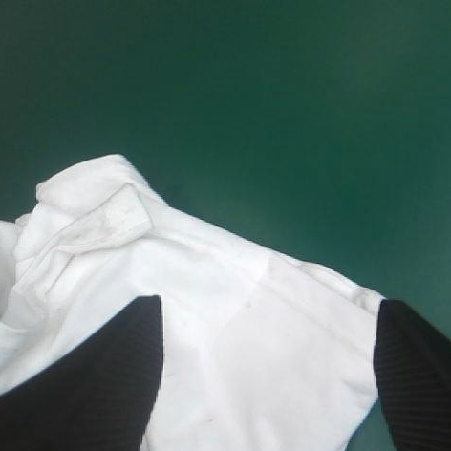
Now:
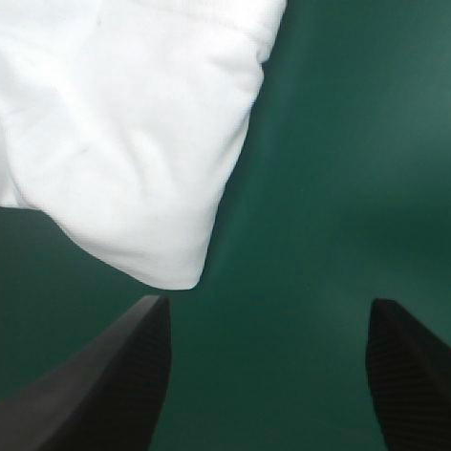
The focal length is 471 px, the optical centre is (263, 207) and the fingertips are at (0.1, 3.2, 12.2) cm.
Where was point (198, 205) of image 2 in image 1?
out of view
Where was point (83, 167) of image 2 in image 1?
[207, 438]
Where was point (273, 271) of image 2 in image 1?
out of view
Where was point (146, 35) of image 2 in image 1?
[288, 336]
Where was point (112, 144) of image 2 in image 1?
[236, 421]
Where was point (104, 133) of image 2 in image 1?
[231, 410]
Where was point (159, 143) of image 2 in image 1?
[279, 436]
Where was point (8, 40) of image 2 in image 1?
[172, 301]
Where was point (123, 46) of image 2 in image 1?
[266, 337]
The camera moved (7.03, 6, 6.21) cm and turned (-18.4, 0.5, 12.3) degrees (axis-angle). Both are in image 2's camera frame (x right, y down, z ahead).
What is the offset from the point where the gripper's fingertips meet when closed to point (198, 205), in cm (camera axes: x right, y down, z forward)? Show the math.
In image 1: out of view, so can't triangulate
Depth by eye ≈ 21.2 cm
Right of the camera = (x − centre x) × depth ÷ focal length = (198 − 263) × 21.2 ÷ 471 = -2.9 cm
Down from the camera = (y − centre y) × depth ÷ focal length = (205 − 207) × 21.2 ÷ 471 = -0.1 cm
Offset = (right, down, depth) − fingertips = (-2.9, -0.1, 21.2) − (0.1, 3.2, 12.2) = (-3.0, -3.3, 9.0) cm
Between the fingers? no
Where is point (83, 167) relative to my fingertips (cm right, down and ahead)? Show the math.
In image 1: (207, 438)
Lens distortion: small
Corrected for the turn = (207, 438) rotated by (18.4, -0.5, -12.3) degrees = (239, 278)
Disparity in x = 239 − 83 = 156 px
Pixels from centre = 239 − 263 = -24 px
Depth = (focal length × move right − pixels from centre × move ahead) ÷ disparity = (471 × 7.03 − (-24) × 6.21) ÷ 156 = (3311.13 − (-149.04)) ÷ 156 = 3460.17 ÷ 156 = 22.2 cm
Right of the camera = (x − centre x) × depth ÷ focal length = (83 − 263) × 22.2 ÷ 471 = -8.5 cm
Down from the camera = (y − centre y) × depth ÷ focal length = (167 − 207) × 22.2 ÷ 471 = -1.9 cm
Offset = (right, down, depth) − fingertips = (-8.5, -1.9, 22.2) − (0.1, 3.2, 12.2) = (-8.6, -5.1, 10.0) cm
Between the fingers? no
